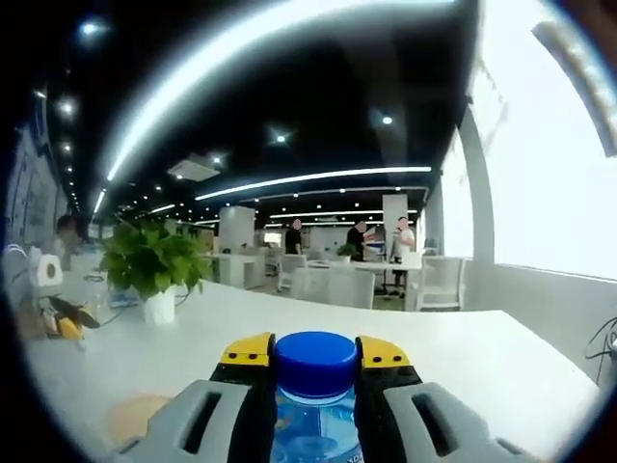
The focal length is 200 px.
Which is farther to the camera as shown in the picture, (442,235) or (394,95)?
(442,235)

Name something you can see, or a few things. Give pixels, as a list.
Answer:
- bottle [315, 405]

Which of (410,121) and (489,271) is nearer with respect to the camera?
(489,271)

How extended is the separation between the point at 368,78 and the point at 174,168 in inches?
152.08

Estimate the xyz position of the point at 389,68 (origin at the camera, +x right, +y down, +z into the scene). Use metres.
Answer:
(0.783, -1.812, 1.529)

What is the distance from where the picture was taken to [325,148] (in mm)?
3168

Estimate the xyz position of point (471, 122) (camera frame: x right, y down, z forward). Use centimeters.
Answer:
(172.3, -128.6, 150.2)

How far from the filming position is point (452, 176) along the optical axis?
8.806 ft

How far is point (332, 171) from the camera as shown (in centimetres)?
388.7

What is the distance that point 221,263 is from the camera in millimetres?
3869

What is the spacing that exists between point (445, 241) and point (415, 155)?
64.67 inches

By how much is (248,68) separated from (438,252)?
169.67 inches

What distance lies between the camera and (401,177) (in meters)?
4.050

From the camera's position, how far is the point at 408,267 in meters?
2.566

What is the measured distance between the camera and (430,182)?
4035 mm

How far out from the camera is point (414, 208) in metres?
4.935

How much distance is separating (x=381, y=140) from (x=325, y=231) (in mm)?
2714

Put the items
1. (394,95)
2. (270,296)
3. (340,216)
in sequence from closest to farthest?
(270,296) → (394,95) → (340,216)
